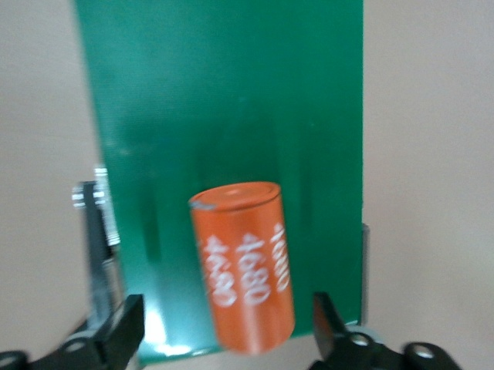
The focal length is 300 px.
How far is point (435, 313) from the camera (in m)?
0.306
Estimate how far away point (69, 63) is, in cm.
20.7
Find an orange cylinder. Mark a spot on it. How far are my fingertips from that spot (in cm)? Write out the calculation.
Where the fingertips would meet: pixel (230, 301), depth ≈ 16.4 cm
Orange cylinder: pixel (237, 217), depth ≈ 13.6 cm
Forward = object depth - fingertip depth = 13.6 - 16.4 = -2.8 cm
Right of the fingertips ≈ 0.5 cm
Down from the fingertips ≈ -4.9 cm
Straight-line distance = √(forward² + right² + down²) = √((-2.8)² + 0.5² + (-4.9)²) = 5.7 cm
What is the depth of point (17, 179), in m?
0.215
